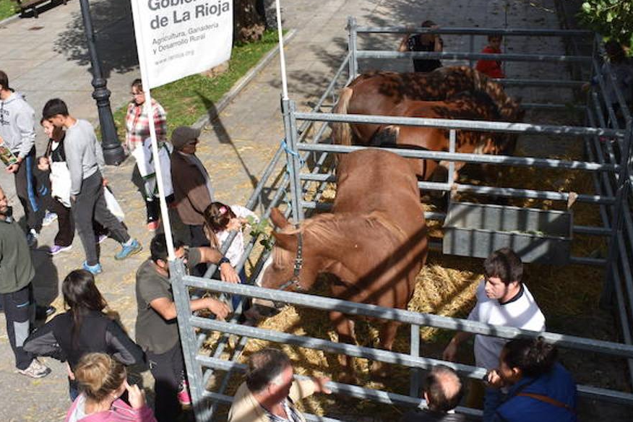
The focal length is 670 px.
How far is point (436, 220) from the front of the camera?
24.7 ft

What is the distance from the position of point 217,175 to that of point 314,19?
887cm

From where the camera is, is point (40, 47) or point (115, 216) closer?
point (115, 216)

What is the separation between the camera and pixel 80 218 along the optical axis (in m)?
7.74

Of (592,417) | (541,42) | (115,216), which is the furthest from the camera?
(541,42)

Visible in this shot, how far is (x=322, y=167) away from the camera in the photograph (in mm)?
9117

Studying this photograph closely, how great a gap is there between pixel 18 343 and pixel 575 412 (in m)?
4.98

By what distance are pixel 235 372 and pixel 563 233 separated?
131 inches

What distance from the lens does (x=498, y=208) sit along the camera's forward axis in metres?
6.56

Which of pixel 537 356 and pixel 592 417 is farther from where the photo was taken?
pixel 592 417

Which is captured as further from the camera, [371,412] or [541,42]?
[541,42]

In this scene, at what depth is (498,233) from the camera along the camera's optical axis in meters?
6.38

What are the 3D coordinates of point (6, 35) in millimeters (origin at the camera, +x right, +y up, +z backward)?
(-8370, 4739, -18234)

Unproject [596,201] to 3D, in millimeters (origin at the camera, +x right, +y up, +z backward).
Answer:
(2585, 84, -6184)

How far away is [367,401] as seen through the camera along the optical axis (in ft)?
18.7

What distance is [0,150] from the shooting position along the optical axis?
26.0 feet

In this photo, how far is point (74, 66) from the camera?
15.3 metres

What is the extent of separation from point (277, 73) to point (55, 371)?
8777mm

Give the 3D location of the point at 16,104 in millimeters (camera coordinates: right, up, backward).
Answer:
(-3617, 1288, -8158)

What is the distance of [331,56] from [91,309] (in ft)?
35.7

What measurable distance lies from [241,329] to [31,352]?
1.79 m

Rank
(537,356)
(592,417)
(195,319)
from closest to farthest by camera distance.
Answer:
1. (537,356)
2. (195,319)
3. (592,417)

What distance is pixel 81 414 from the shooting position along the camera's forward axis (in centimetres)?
421
